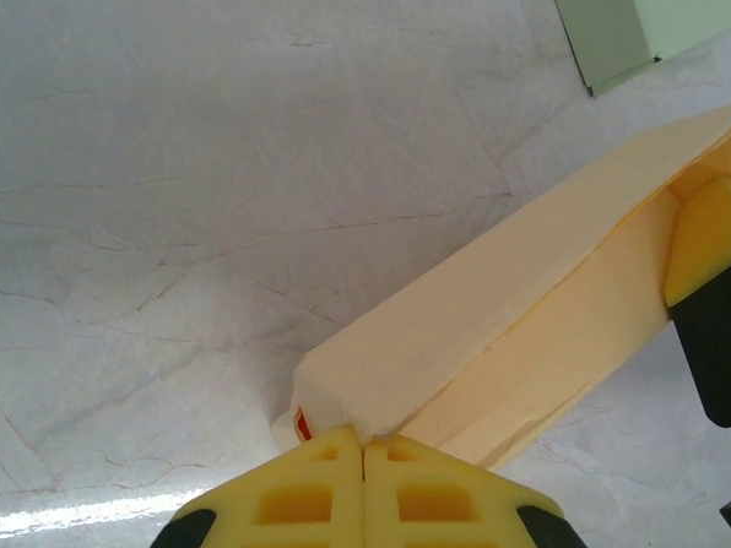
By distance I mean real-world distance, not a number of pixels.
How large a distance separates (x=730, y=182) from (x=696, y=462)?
258 millimetres

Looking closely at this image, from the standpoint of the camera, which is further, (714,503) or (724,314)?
(714,503)

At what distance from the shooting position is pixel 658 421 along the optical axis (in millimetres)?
301

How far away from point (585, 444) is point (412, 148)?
0.20m

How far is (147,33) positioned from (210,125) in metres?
0.04

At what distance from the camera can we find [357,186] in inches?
8.58

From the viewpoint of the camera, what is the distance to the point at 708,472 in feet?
1.05

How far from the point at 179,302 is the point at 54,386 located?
0.05 metres

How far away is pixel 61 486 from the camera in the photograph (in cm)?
17.1

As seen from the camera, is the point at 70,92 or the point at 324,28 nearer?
the point at 70,92

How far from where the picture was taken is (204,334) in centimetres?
19.1

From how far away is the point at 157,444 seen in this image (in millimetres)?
184

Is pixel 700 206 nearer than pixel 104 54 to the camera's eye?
Yes

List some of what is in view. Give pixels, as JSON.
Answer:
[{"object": "box", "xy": [504, 336]}]

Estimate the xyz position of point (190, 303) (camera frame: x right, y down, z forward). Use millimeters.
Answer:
(-69, 12, 189)

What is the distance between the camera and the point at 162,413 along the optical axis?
0.18 metres

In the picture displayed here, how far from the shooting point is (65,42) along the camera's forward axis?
0.562ft

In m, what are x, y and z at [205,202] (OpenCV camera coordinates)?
(-0.064, -0.028, 0.191)
